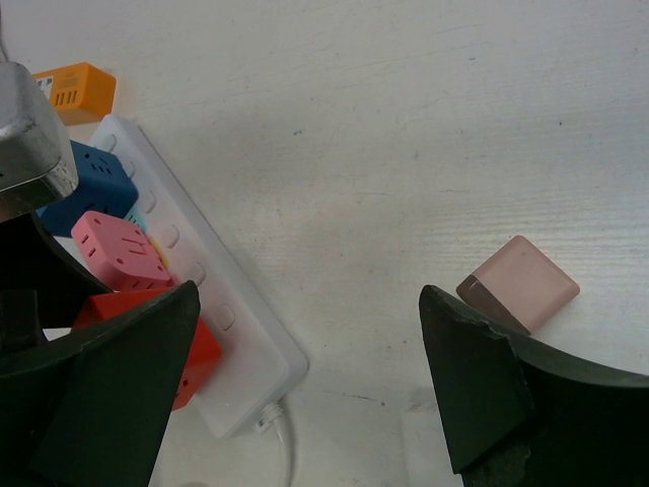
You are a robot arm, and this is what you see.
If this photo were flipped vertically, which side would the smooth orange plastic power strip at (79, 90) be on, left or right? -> left
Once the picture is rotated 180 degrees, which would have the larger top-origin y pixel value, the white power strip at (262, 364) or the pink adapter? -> the pink adapter
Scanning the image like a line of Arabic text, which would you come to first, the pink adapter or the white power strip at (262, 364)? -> the white power strip
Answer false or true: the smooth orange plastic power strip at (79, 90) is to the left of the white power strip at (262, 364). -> true
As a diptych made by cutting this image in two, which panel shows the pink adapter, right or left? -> left
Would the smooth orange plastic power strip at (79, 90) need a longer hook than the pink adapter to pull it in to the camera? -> yes
